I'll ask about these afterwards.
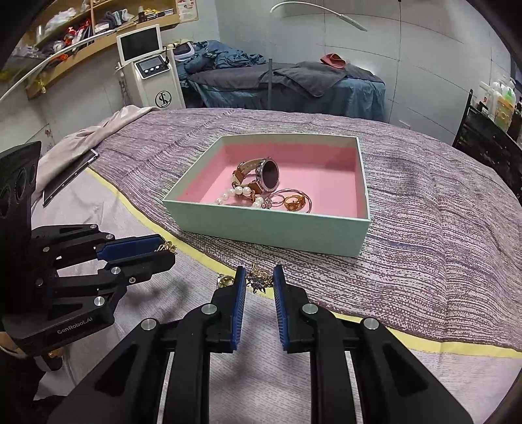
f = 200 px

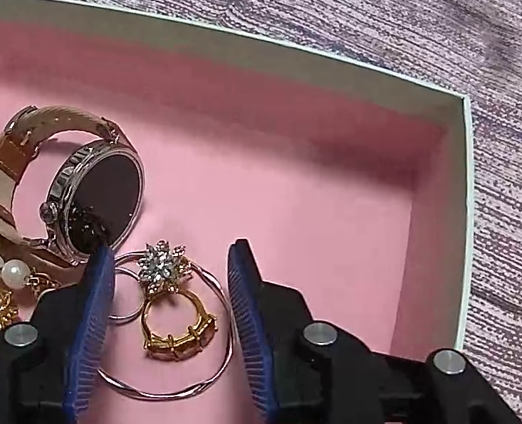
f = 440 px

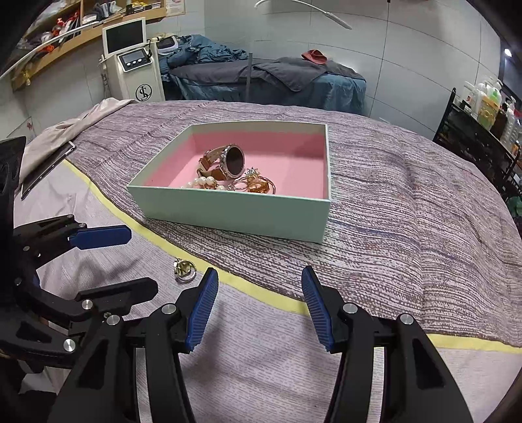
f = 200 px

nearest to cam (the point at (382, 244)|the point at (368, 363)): the point at (368, 363)
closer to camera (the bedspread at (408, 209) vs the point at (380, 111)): the bedspread at (408, 209)
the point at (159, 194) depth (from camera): 16.8 centimetres
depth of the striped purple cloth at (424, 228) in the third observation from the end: 16.3 centimetres
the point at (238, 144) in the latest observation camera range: 27.3 centimetres
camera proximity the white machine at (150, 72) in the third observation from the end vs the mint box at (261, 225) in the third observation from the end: the mint box
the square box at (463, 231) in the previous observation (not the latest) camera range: 11.2 centimetres
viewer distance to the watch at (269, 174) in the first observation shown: 23.9 centimetres
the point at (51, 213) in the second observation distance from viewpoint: 11.5 centimetres
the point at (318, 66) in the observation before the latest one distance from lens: 13.6 centimetres
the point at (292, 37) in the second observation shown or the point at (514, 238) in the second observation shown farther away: the point at (292, 37) in the second observation shown
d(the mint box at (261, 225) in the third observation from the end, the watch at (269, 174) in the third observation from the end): 9.1 centimetres
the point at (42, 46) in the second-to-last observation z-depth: 15.4 centimetres
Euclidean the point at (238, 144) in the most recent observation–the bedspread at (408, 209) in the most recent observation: 23.8 centimetres
